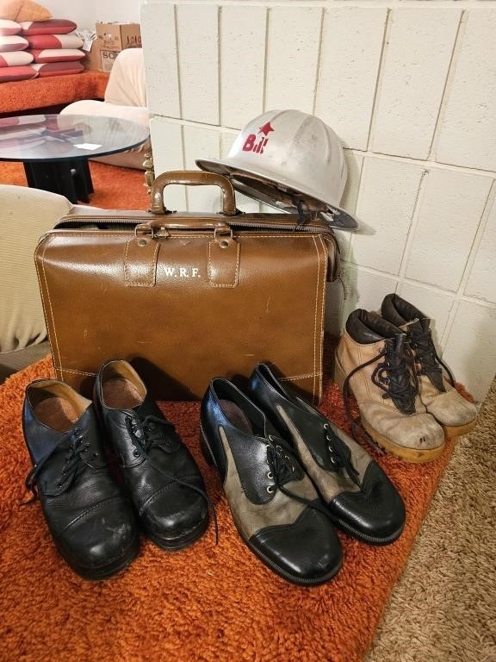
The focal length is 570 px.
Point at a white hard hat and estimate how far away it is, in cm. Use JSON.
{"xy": [288, 164], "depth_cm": 81.3}
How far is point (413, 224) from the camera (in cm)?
87.9
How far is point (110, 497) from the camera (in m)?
0.715
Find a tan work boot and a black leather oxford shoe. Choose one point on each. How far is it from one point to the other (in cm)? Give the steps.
Tan work boot: pixel (386, 388), depth ≈ 84.3 cm
Black leather oxford shoe: pixel (268, 489), depth ≈ 72.6 cm
Difference across the image ≈ 21.5 cm
Depth difference = 84.3 - 72.6 = 11.7 cm
Distance = sqrt(difference across the image^2 + depth difference^2) = sqrt(21.5^2 + 11.7^2) = 24.5 cm
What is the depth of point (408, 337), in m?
0.853
